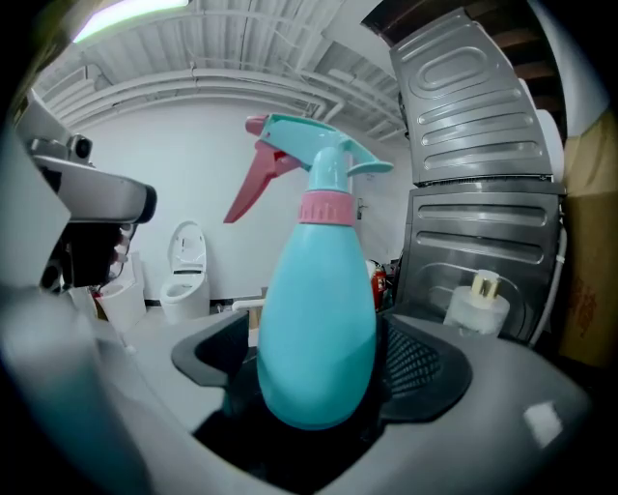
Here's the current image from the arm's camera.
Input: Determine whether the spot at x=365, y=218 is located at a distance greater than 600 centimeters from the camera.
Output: no
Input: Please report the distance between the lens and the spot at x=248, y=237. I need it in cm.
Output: 159.5 centimeters
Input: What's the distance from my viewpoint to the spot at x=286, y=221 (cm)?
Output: 175.1 centimeters
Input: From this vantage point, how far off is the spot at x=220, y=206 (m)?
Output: 1.423 meters
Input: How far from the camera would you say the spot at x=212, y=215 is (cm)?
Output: 140.2 centimeters
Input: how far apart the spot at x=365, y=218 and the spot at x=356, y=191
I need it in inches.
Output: 17.3 inches
